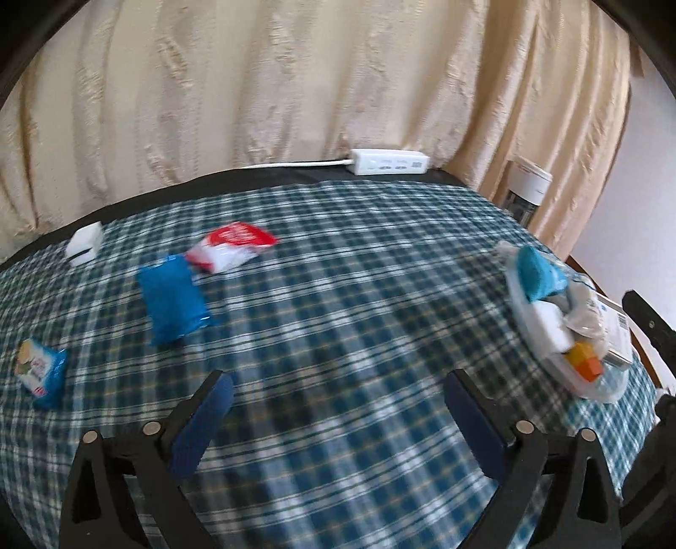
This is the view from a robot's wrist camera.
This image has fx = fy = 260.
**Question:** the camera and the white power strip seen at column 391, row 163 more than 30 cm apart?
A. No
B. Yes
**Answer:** B

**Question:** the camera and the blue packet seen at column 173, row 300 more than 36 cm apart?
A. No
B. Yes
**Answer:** A

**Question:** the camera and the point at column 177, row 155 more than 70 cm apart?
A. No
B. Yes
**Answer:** A

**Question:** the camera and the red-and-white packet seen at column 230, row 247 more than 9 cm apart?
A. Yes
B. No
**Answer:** A

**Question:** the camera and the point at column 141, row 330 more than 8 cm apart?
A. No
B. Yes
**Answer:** B

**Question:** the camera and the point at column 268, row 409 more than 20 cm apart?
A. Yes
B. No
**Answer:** B

